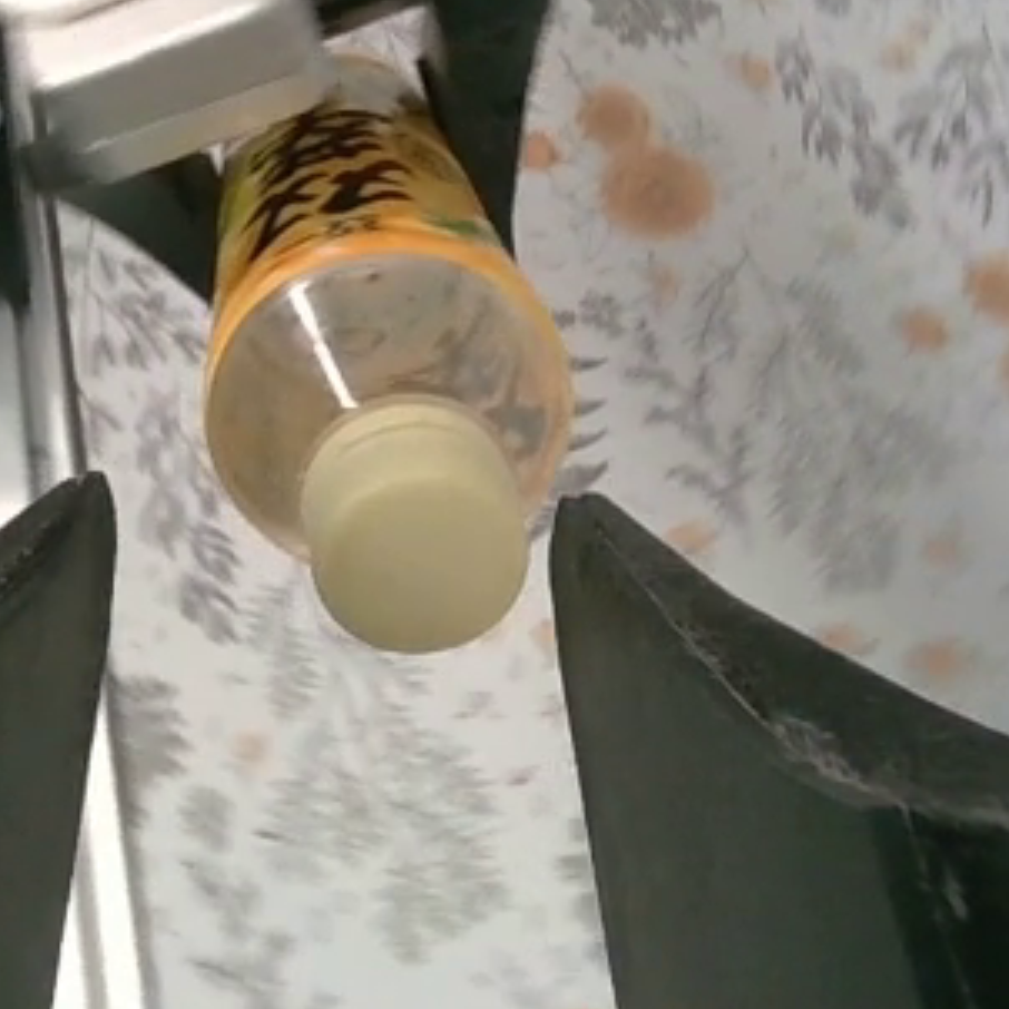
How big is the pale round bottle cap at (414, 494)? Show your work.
True size ≈ 3.4 cm
Endpoints: (414, 402), (414, 649)
Size in pixels = 649 - 402 = 247 px
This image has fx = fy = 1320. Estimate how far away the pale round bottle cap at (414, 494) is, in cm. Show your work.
Depth = focal length · true size / size in pixels = 1320 · 3.4 / 247 = 18.2 cm
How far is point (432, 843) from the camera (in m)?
0.452
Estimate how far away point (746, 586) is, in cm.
48.2
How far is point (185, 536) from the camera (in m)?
0.509
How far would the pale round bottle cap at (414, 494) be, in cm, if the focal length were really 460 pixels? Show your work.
Depth = focal length · true size / size in pixels = 460 · 3.4 / 247 = 6.3 cm
